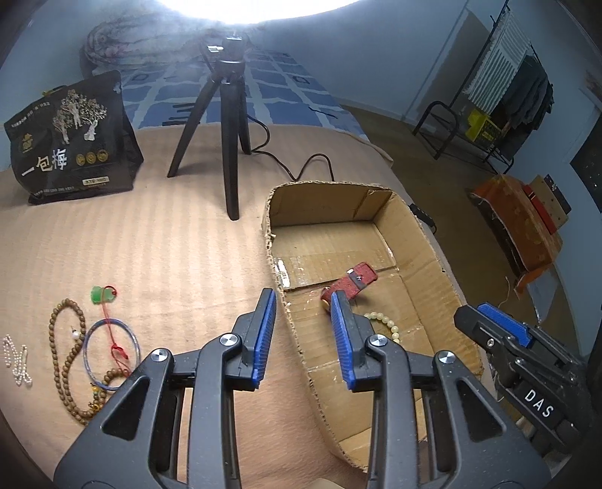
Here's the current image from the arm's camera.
Tell me if pixel (281,366) is nearer to the camera than 0.093 m. Return a boolean.
False

Can you tell how much farther the camera is from pixel (493,163) than from pixel (444,117)? Answer in m. Tell me briefly.
0.57 m behind.

How far off is pixel (450,100) from whoever took this picture? Answer in m. Answer in a sentence.
It's roughly 1.57 m from the lens.

What's the distance from my viewpoint to pixel (174,346)? Answer in m. Tell me briefly.
0.17 m, roughly.

Find the depth of pixel (292,246). Answer in m. Answer in a sentence.
I'd estimate 0.26 m.

If you stretched a string from pixel (281,366) straight to pixel (450,100), how long would it be? Answer in m. Tell me briefly.
2.42 m

